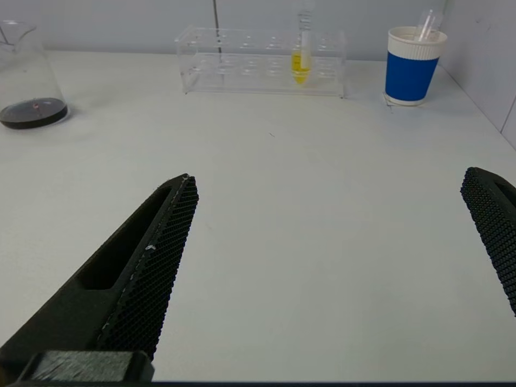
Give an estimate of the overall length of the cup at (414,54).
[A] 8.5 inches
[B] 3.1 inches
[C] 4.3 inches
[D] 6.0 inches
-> [C] 4.3 inches
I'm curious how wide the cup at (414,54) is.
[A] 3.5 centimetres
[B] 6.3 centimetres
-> [B] 6.3 centimetres
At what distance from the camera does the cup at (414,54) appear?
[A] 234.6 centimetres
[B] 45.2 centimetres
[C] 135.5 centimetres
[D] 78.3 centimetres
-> [B] 45.2 centimetres
